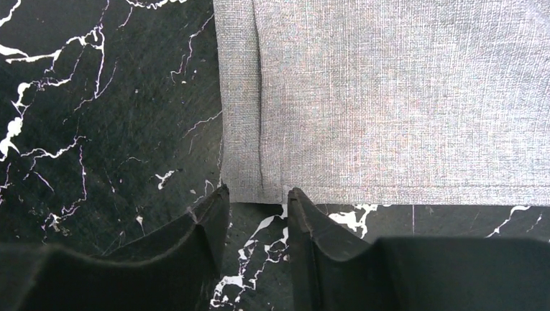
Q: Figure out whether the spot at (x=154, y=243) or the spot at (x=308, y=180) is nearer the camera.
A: The spot at (x=154, y=243).
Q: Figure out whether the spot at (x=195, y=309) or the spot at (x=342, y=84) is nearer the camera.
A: The spot at (x=195, y=309).
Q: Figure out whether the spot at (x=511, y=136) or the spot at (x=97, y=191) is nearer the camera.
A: The spot at (x=511, y=136).
